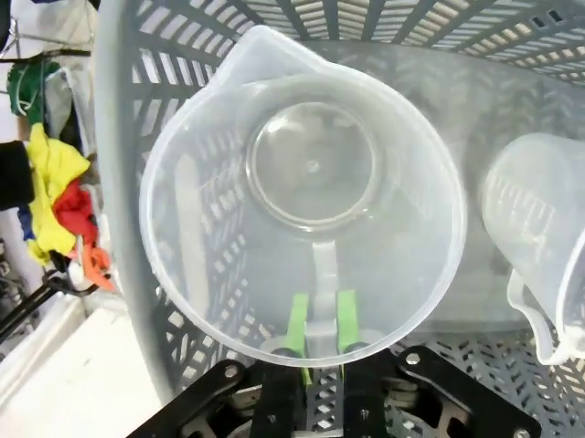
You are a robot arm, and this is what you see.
### Compute the depth of the spot at pixel (502, 258) in camera coordinates. Report lengths in cm. No need to be exact. Number only.
21

### How far does the camera sit from the spot at pixel (87, 26) (cm)? No need to be exact. Number only.
102

### Where along the depth axis is the spot at pixel (152, 311), counting from the camera (cm)? No need to be exact. Number only.
12

### Would you say the spot at pixel (156, 372) is behind the spot at pixel (58, 183), depth-wise, from the camera's view?
no

### Is it more than 280 cm from the camera to the spot at pixel (126, 320)?
no

### Depth estimate for the spot at pixel (43, 141), please. Report lengths in cm. No need to be exact. Number only.
97

